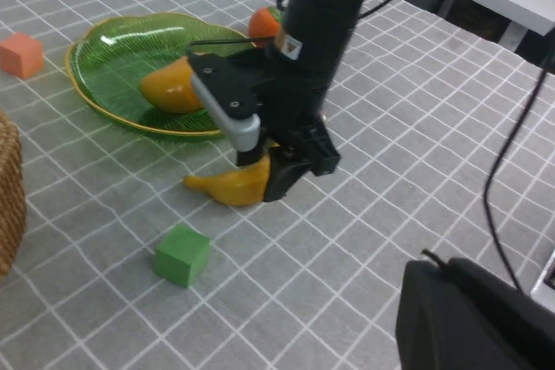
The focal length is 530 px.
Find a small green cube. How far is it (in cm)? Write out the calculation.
Location: (182, 250)
Edge pixels: (168, 280), (195, 231)
Apparent span = sqrt((195 - 168)**2 + (280 - 231)**2) = 56 px
True span ~ 4.8 cm
Depth = focal length * true span / apparent span = 530 * 4.8 / 56 = 45.4 cm
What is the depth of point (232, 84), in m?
0.43
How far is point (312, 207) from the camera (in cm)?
58.7
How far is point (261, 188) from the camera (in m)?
0.51
